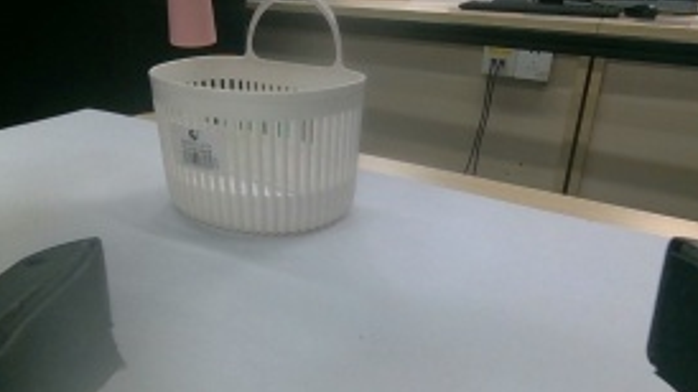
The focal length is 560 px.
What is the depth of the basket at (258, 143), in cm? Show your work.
Physical size ≈ 14.1 cm
Edges: (159, 126), (363, 92)
Size in pixels = √((363 − 159)² + (126 − 92)²) = 207 px
Depth = focal length × physical size ÷ size in pixels = 560 × 14.1 ÷ 207 = 38.1 cm
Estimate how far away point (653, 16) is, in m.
1.45
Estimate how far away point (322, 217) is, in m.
0.39
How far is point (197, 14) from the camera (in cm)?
33.8
